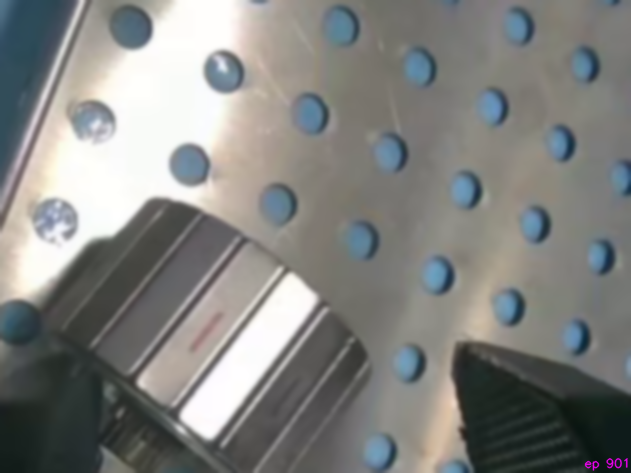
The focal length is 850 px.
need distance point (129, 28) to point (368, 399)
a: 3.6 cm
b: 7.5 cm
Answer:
b
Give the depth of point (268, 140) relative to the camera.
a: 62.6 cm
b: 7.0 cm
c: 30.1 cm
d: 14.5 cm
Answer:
d
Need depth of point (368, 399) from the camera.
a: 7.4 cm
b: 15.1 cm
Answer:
b
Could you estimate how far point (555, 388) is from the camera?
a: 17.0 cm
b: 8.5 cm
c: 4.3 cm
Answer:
b
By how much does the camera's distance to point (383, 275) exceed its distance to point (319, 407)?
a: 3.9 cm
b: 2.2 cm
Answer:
a
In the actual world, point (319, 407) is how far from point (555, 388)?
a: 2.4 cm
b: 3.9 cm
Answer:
b
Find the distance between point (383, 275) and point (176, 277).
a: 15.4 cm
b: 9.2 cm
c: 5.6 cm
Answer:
c
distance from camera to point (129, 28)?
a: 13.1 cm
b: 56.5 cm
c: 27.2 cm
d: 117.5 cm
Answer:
a
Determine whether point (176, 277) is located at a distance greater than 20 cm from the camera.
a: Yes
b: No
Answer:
b
